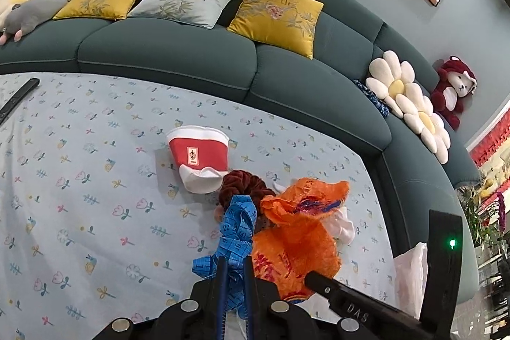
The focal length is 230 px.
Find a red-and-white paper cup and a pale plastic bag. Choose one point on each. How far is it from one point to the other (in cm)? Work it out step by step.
Red-and-white paper cup: pixel (198, 148), depth ≈ 29.3 cm
Pale plastic bag: pixel (412, 264), depth ≈ 31.7 cm
Gap in the image plane ≈ 42.7 cm
Depth gap = 31.7 − 29.3 = 2.4 cm
Straight-line distance = √(gap in the image plane² + depth gap²) = √(42.7² + 2.4²) = 42.8 cm
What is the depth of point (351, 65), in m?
1.02
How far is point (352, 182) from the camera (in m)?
0.42
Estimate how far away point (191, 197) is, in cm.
28.4
